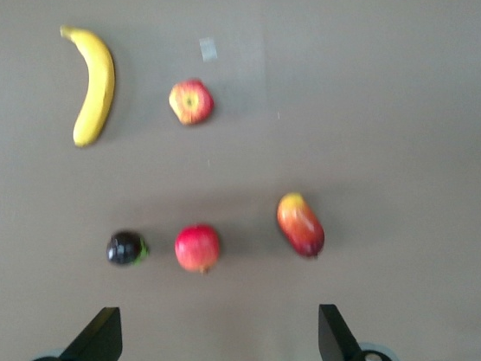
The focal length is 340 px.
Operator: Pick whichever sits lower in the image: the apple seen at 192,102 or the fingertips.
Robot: the fingertips
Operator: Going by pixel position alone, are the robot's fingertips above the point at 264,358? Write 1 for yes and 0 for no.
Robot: 1
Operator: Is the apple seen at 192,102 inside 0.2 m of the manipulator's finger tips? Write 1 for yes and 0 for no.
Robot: 0
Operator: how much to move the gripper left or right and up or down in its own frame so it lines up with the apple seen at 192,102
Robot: 0.070 m left and 0.161 m up
